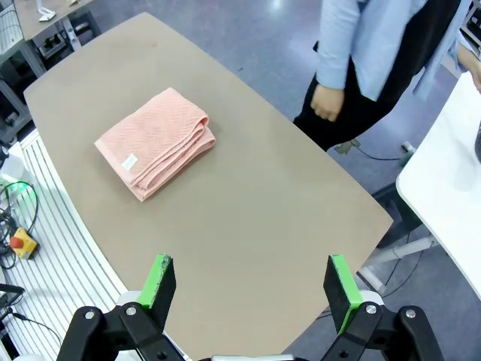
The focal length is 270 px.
How wide does the towel at (154, 140) measure (centimetres)? About 25.7 centimetres.
Can you tell how far the towel at (154, 140) is from the camera (centimetres)? About 63.4 centimetres.
